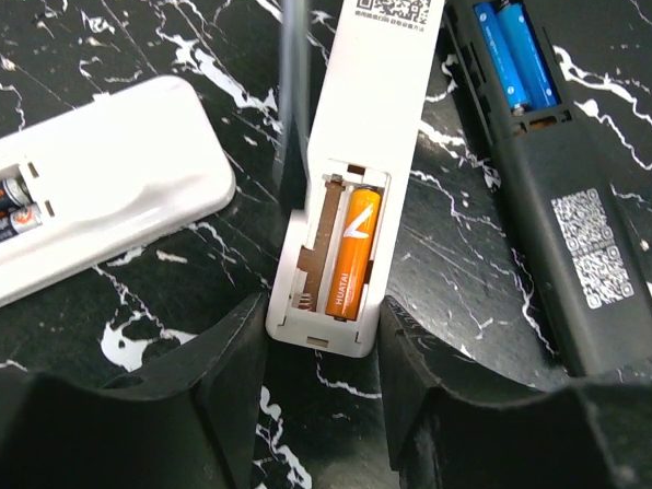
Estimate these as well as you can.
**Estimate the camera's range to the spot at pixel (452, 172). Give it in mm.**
166mm

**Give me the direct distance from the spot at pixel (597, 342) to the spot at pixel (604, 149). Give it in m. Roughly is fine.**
0.08m

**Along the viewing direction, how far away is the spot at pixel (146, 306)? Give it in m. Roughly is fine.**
0.15m

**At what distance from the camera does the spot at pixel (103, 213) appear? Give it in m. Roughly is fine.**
0.13m

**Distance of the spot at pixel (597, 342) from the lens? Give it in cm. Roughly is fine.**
15cm

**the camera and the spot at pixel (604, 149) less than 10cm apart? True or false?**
false

